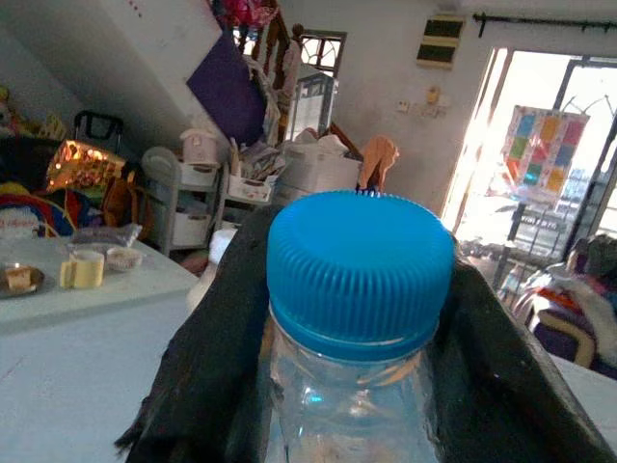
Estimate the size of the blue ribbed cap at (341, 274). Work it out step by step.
True size ≈ 3.0 cm
Edges: (267, 267), (448, 286)
Apparent size = sqrt((448 - 267)^2 + (286 - 267)^2) = 182 px
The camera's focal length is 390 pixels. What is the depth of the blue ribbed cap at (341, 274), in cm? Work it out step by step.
Depth = focal length * true size / apparent size = 390 * 3.0 / 182 = 6.4 cm
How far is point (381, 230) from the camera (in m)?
0.066
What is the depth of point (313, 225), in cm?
6.6
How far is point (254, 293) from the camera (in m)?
0.064
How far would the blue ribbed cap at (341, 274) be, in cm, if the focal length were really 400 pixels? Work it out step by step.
Depth = focal length * true size / apparent size = 400 * 3.0 / 182 = 6.6 cm
